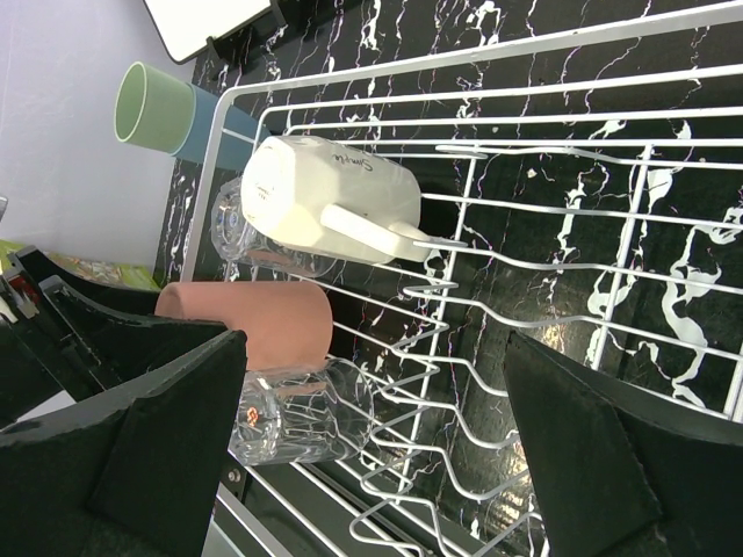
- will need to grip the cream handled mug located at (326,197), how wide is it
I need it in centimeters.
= 7.3
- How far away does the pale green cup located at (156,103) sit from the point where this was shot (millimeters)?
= 421
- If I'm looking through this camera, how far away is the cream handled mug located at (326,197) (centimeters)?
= 28.1
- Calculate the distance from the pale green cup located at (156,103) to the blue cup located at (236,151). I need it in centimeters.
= 9.6
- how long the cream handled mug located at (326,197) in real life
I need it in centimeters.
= 12.7
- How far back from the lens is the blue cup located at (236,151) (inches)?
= 19.6
